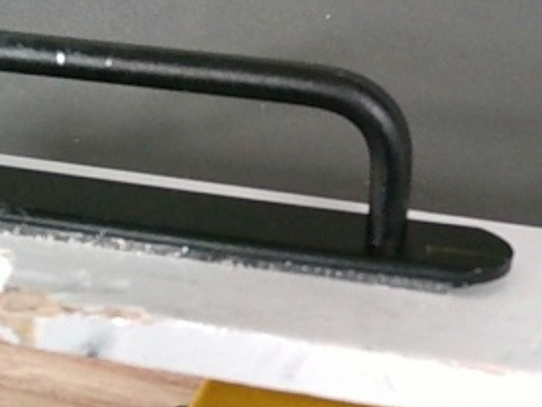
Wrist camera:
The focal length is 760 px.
I'm checking: point (448, 105) further than 20 inches from the camera? Write 1 for yes and 0 for no.
0
What's the camera depth reading for point (150, 32)? Give it in inches. Round it. Number only.
12
What's the camera depth reading for point (250, 116)? Give it in inches. Round it. Number only.
12
How far apart, point to point, are point (150, 32) and point (448, 105)? Give it in inches. Round it. Number only.
5
